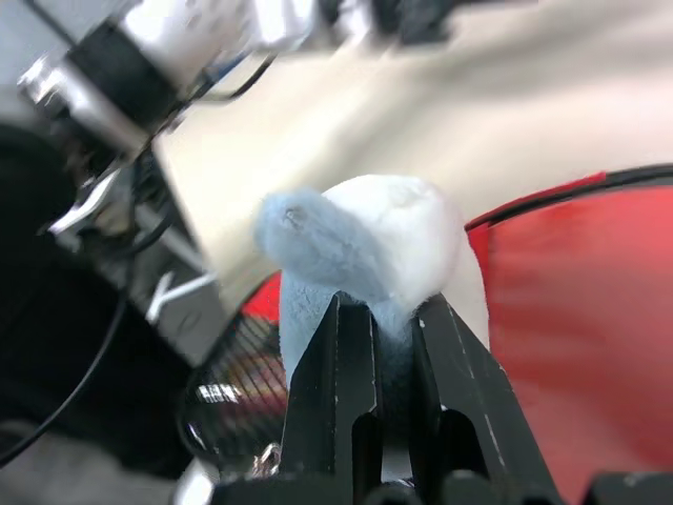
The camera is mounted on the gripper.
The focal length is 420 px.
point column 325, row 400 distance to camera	6.2 cm
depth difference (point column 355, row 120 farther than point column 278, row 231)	29.4 cm
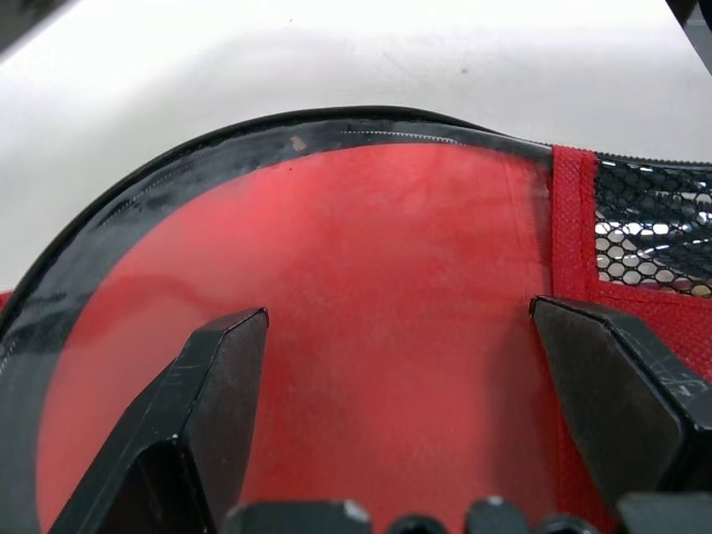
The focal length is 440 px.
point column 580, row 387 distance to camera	8.4 cm
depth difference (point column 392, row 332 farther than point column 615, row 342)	4.0 cm
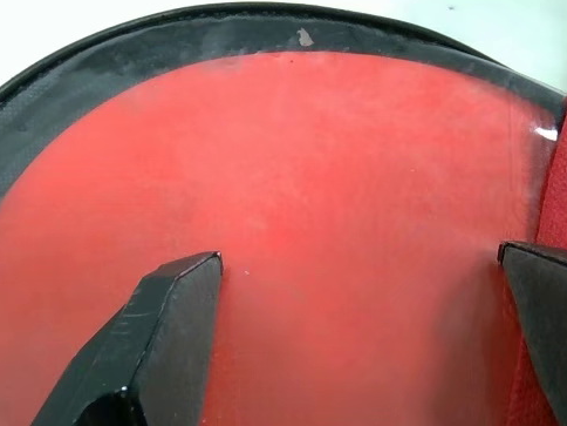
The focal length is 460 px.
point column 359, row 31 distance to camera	14.7 cm
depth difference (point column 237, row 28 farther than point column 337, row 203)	2.9 cm
